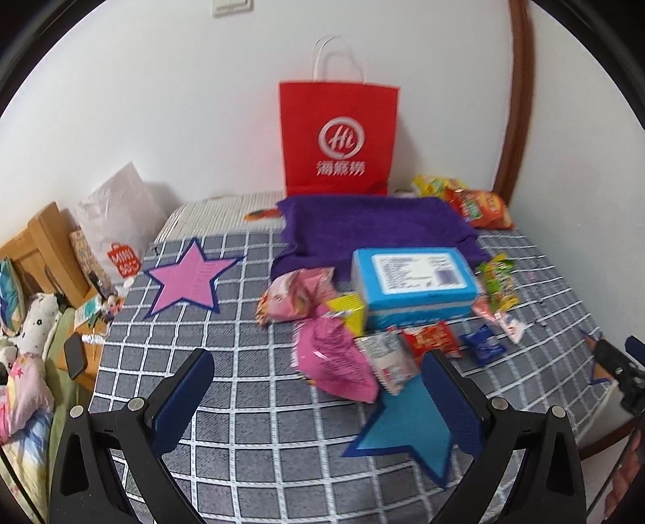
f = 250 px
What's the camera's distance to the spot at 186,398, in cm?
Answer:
I'd say 7.6 centimeters.
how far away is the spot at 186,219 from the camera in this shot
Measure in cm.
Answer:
Approximately 49.2 centimeters.
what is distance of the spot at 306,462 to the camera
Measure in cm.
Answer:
Its depth is about 17.9 centimeters.
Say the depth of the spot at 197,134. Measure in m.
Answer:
Looks like 0.455 meters.
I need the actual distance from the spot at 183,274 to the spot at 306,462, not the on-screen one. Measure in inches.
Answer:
Looks like 12.9 inches.
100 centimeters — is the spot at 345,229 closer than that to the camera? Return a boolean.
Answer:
True
